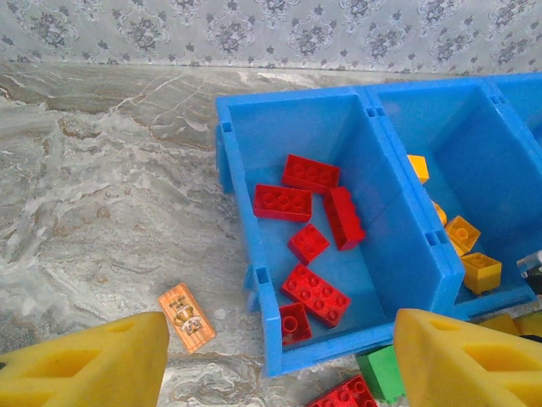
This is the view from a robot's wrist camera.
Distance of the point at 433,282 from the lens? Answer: 10.3 inches
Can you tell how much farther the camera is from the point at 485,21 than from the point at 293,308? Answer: 7.7 inches
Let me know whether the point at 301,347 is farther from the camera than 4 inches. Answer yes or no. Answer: yes
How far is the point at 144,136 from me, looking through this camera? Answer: 16.2 inches
